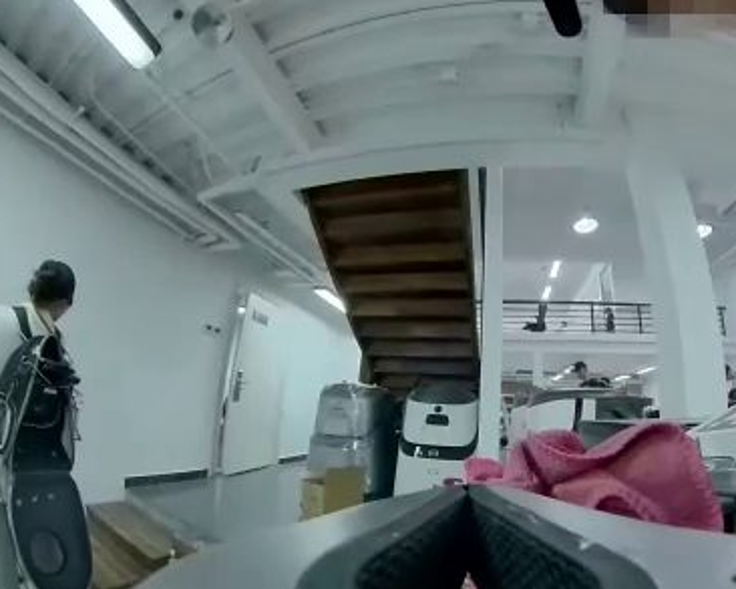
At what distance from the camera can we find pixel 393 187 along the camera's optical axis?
224.6 centimetres

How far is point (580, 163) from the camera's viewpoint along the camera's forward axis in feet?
4.98

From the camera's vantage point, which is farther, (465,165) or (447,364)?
(447,364)

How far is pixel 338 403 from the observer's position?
2446mm

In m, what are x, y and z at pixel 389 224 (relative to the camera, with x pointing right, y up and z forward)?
(0.158, 0.572, 2.491)

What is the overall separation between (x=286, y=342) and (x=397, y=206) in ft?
8.61

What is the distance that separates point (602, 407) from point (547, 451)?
1.69 metres

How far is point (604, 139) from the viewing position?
1.32 metres

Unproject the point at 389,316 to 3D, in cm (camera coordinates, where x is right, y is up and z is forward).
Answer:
(19.9, -21.2, 297.9)

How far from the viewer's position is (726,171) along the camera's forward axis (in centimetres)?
102.4

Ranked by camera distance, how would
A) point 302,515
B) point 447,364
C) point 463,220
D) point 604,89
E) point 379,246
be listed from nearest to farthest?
1. point 604,89
2. point 302,515
3. point 463,220
4. point 379,246
5. point 447,364

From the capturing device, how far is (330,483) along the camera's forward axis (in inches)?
70.14

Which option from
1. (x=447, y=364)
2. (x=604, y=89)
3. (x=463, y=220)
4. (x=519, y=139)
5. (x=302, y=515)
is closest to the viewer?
(x=604, y=89)

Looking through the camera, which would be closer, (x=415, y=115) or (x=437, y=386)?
(x=415, y=115)

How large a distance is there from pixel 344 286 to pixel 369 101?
1.62 m

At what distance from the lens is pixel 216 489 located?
2675 millimetres

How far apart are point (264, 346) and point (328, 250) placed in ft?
5.71

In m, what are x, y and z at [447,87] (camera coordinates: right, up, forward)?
(0.390, 1.234, 1.612)

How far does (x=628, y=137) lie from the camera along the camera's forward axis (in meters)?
1.29

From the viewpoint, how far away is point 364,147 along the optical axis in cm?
188.2

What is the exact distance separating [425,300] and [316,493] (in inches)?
73.42

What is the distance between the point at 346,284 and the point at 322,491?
181.5 cm

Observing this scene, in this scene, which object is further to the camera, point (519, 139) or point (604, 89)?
point (519, 139)
